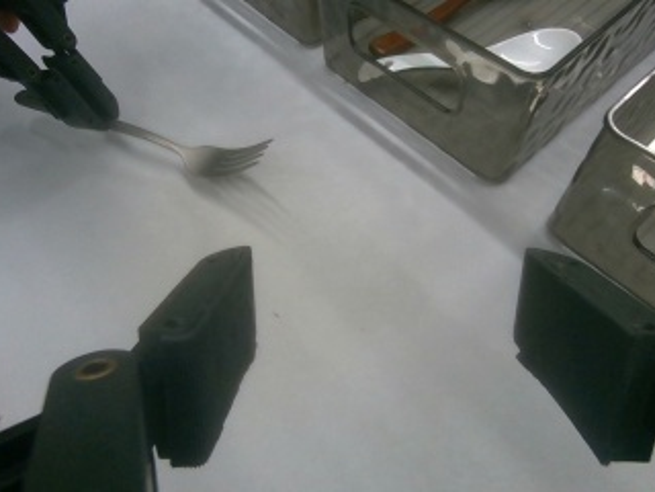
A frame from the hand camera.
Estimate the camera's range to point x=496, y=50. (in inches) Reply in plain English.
Its depth is about 11.0 inches.
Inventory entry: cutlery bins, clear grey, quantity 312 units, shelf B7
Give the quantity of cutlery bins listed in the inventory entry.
The listed quantity is 312 units.
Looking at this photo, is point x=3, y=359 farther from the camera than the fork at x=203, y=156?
No.
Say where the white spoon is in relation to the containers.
The white spoon is in the see-through container at the top of the photo.
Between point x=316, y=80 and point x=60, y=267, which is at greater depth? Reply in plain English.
That would be point x=316, y=80.
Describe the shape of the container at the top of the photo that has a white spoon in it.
It is a rectangular, open-topped bin with rounded corners.
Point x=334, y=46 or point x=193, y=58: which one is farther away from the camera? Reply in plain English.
The more distant is point x=193, y=58.
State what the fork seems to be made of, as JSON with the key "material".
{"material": "metal"}
